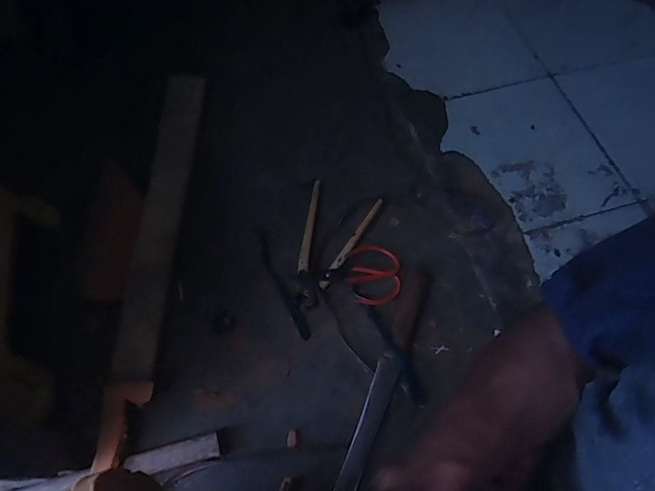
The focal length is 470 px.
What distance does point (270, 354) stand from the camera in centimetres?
66.9

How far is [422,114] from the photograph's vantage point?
82.9cm

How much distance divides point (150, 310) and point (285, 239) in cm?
22.5

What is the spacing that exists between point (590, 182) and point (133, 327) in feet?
2.41

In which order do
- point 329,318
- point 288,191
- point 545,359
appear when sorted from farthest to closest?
1. point 288,191
2. point 329,318
3. point 545,359

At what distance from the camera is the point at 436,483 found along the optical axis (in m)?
0.29

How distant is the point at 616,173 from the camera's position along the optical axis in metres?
0.74

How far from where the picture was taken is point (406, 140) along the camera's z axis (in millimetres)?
825

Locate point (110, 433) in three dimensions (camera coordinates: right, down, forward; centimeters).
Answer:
(-27.3, 23.7, 58.8)

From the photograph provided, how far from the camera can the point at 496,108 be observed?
811 millimetres

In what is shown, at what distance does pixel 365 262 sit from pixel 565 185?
1.144 feet

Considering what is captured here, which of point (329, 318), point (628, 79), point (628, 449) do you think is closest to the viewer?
point (628, 449)

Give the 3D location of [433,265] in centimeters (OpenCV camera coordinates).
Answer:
(16.2, 3.0, 71.3)

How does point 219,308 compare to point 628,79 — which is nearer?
point 219,308

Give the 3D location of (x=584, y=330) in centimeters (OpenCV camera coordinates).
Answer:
(15.9, 5.3, 29.0)

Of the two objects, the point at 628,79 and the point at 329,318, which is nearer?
the point at 329,318

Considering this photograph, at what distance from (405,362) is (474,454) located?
1.112 feet

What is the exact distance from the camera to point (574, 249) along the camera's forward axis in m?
0.70

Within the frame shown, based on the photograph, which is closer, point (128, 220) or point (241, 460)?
point (241, 460)

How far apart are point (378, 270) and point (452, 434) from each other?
0.40 m

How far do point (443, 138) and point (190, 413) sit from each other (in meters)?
0.58

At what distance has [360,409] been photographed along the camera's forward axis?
2.066 ft

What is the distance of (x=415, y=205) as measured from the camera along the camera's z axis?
0.76 meters
